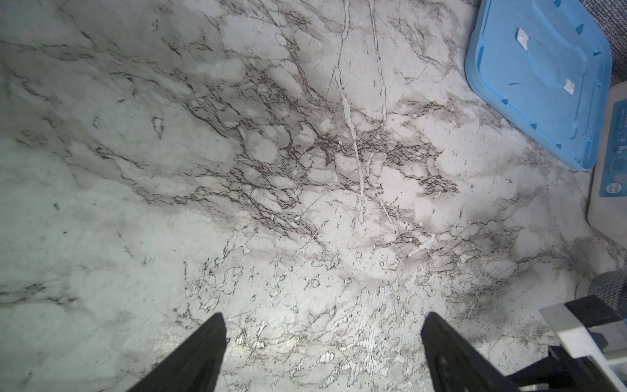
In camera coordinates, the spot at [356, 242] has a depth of 240 mm.
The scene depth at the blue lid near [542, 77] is 353 mm.
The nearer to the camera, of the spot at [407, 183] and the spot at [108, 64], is the spot at [108, 64].
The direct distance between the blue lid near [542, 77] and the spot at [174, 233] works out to 549 mm.
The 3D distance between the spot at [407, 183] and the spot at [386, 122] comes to 72 mm.
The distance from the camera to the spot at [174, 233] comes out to 179 mm.
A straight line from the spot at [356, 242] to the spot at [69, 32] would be 280 mm long.
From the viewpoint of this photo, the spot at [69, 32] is 157 mm away.
